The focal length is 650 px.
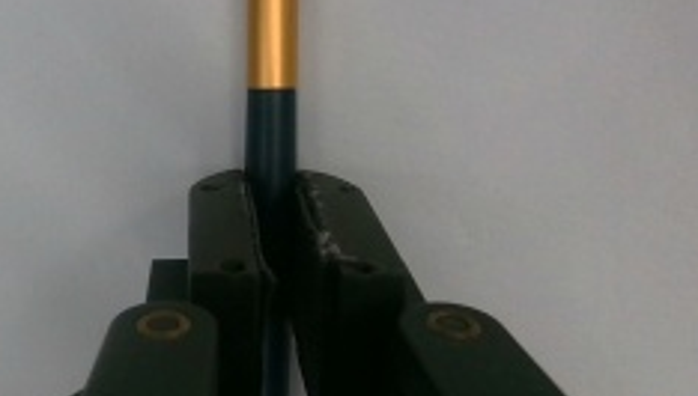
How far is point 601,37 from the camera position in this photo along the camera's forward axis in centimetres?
10.7

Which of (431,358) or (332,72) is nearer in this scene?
(431,358)

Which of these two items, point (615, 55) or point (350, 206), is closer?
point (350, 206)

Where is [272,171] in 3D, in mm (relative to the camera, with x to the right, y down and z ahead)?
(-11, -4, 95)

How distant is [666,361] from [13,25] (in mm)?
119

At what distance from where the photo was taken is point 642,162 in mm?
111

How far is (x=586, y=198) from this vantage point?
0.110 metres

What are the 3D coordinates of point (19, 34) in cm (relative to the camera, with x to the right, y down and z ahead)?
(-5.1, -2.6, 9.6)

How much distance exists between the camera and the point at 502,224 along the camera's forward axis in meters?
0.109

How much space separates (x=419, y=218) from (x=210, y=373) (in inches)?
2.07

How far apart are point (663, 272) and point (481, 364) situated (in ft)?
0.191

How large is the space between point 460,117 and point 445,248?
0.068ft

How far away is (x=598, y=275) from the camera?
0.113m

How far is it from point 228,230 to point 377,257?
0.019 m

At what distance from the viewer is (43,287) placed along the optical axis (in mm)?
102

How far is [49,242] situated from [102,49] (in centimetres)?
3.3

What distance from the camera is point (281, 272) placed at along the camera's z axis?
9.3cm

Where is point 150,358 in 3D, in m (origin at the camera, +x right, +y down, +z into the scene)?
(-0.021, 0.017, 0.064)

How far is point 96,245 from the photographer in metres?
0.102

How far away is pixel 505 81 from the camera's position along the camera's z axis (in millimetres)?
106

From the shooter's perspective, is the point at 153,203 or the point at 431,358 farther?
the point at 153,203
